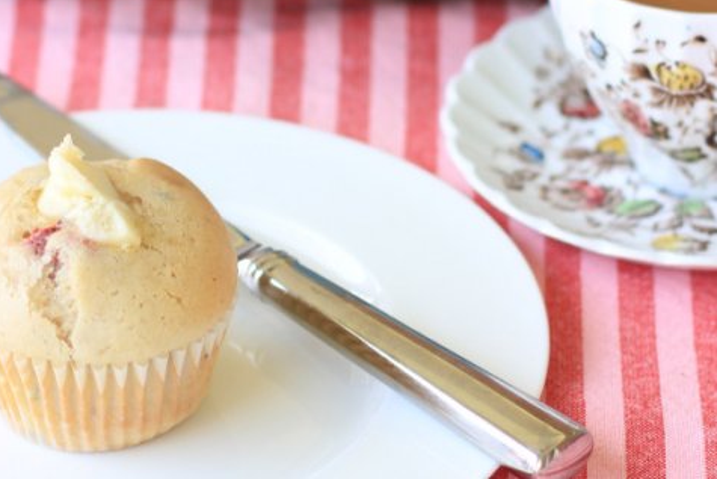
direct distance the butter pat near (86, 198)–the white paper liner near (100, 395):
4 centimetres
the butter pat real-world length:
3 centimetres
